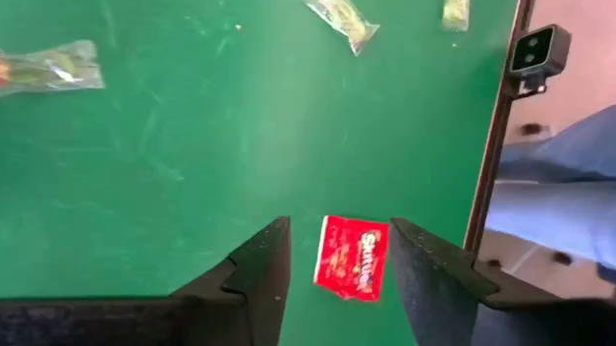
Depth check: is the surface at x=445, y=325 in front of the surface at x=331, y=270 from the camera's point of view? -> Yes
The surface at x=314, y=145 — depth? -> About 0.315 m
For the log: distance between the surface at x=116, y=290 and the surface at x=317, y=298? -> About 0.183 m
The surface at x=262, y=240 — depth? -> About 0.085 m
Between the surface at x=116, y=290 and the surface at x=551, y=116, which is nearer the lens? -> The surface at x=116, y=290
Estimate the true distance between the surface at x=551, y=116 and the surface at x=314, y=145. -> About 1.588 m
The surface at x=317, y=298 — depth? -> About 0.319 m
